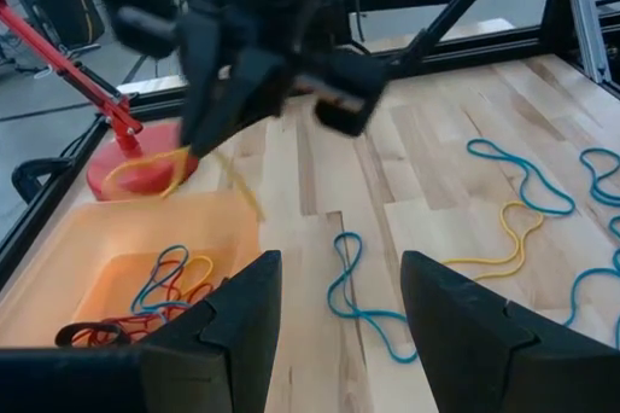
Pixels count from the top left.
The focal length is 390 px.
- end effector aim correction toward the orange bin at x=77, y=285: left by 24cm; down by 16cm
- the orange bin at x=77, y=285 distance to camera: 39cm
